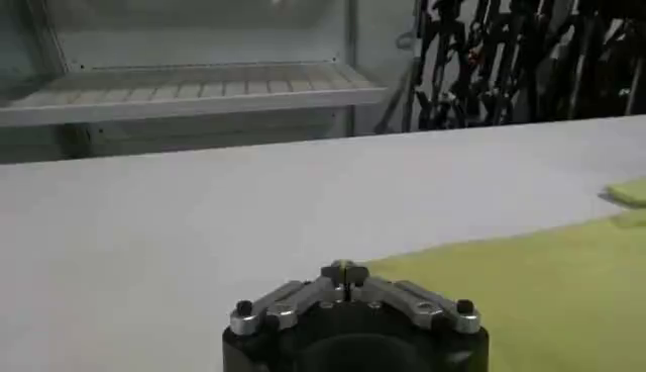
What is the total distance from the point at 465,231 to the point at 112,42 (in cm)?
114.5

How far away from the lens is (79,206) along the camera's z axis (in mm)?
297

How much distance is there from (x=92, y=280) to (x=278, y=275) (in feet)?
0.411

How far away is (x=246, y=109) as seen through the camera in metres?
0.811

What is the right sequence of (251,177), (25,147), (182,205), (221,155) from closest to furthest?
(182,205) < (251,177) < (221,155) < (25,147)

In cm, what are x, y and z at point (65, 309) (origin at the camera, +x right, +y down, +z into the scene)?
(-15.9, 7.4, 20.3)

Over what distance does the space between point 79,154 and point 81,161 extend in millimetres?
891

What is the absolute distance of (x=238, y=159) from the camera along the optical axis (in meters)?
0.381

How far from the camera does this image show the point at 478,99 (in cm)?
109.7

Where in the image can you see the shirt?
(545, 292)

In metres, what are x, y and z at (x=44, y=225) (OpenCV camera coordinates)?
(-0.231, 0.030, 0.274)

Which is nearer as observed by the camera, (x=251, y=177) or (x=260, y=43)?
(x=251, y=177)

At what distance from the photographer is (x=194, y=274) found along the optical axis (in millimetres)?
230

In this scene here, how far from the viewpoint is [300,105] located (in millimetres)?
830

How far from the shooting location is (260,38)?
1081 millimetres

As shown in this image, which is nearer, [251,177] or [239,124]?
[251,177]

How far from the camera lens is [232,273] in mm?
231

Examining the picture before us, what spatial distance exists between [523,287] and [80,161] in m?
0.447
